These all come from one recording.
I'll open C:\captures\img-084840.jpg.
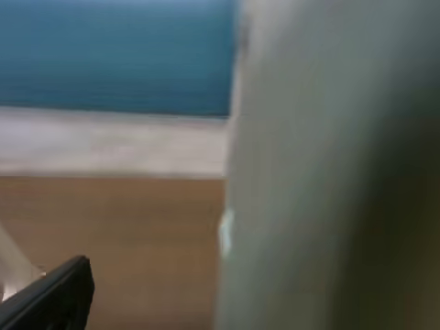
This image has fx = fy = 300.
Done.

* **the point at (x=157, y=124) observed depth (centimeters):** 36.6
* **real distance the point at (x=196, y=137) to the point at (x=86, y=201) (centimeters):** 15.3
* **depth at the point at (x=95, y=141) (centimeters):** 36.6
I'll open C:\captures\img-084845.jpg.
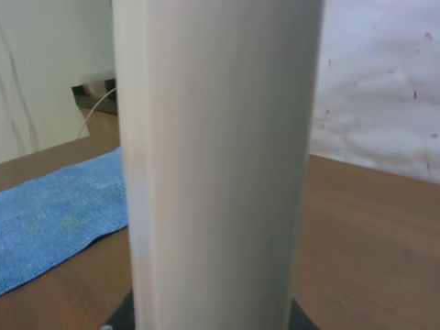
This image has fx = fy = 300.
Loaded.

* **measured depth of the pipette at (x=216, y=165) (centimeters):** 4.9
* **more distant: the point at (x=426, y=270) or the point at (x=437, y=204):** point at (x=437, y=204)
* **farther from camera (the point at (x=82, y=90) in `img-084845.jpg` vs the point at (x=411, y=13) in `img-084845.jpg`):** point at (x=82, y=90) in `img-084845.jpg`
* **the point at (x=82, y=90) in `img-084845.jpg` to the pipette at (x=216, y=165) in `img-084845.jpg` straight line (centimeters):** 173.8
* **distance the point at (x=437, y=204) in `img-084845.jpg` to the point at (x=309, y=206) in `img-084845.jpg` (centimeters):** 14.4
